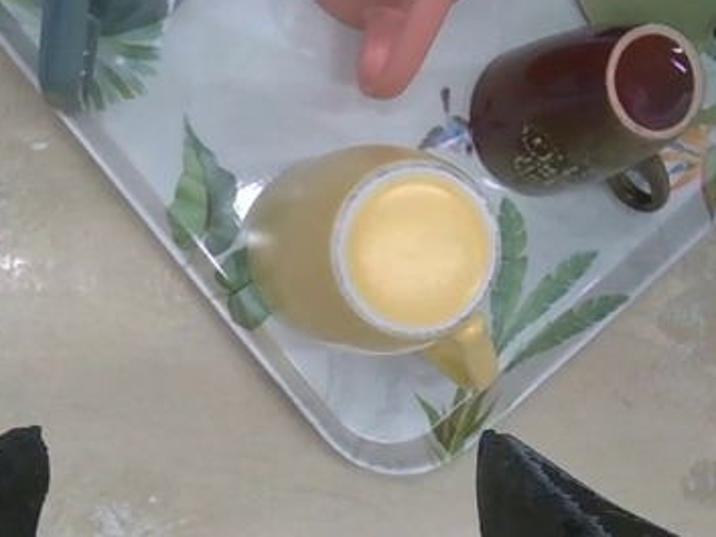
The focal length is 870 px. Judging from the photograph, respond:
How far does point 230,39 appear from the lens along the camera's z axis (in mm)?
365

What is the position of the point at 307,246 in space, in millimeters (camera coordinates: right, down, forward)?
(-17, -7, 288)

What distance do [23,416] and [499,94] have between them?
9.34 inches

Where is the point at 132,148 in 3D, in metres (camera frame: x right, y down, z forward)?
(-0.093, -0.049, 0.354)

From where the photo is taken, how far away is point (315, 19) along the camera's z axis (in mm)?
375

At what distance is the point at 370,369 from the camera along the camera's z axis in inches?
15.02

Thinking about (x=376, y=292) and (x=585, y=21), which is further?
(x=585, y=21)

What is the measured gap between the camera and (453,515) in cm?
39.6

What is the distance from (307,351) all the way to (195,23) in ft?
0.476

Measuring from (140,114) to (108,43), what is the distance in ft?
0.102

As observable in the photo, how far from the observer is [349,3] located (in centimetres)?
35.7

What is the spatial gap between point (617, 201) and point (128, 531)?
26.6 centimetres

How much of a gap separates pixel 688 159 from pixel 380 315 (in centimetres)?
22.6

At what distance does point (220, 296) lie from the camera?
1.176ft

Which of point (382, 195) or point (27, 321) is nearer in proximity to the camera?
point (382, 195)

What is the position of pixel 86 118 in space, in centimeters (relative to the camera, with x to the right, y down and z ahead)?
(-11.1, -6.1, 34.9)

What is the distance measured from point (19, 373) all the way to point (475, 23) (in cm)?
24.8

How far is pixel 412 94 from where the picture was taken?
387 millimetres

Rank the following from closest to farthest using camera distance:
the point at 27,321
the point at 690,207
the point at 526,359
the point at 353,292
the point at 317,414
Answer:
1. the point at 353,292
2. the point at 27,321
3. the point at 317,414
4. the point at 526,359
5. the point at 690,207

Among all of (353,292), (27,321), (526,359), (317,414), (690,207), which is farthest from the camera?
(690,207)

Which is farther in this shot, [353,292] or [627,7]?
[627,7]

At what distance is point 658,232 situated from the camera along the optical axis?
420 mm

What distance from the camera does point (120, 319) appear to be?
0.357 metres
